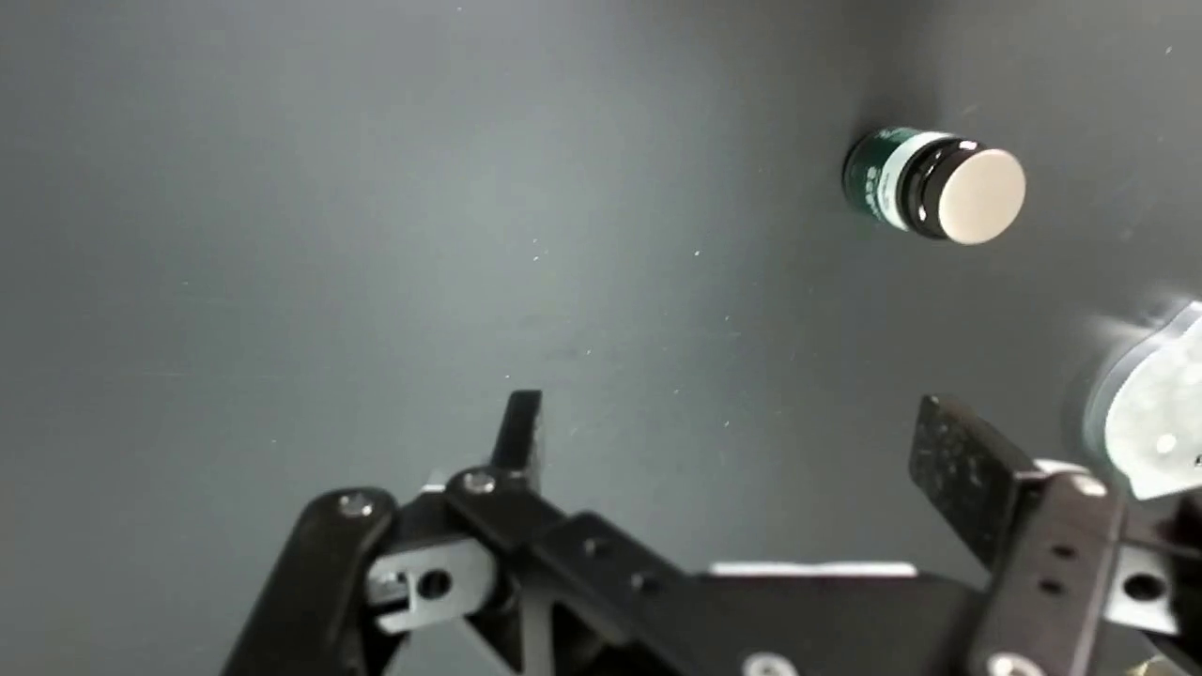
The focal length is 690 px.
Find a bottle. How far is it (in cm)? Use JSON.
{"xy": [932, 181], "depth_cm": 41.9}
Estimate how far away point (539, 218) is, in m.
0.494
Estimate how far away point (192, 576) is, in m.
0.555
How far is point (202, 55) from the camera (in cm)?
42.5
